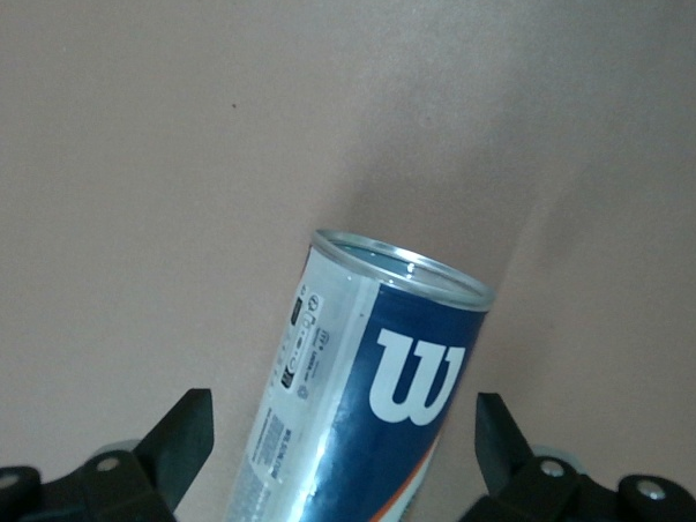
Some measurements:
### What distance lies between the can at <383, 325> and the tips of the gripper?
About 45 mm.

